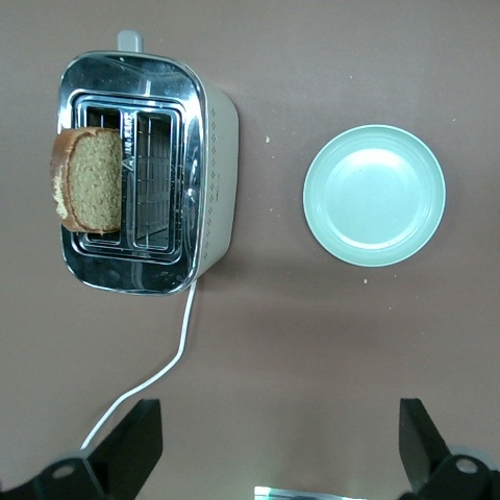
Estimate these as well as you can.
Question: When shrinking the frame from the left edge only, which survives the crop longest, the toaster at (175, 122) or the bread slice at (85, 167)?
Answer: the toaster

Question: If the camera pans steadily, which direction, right or left, makes the bread slice at (85, 167) drop out of view soonest?
Answer: right

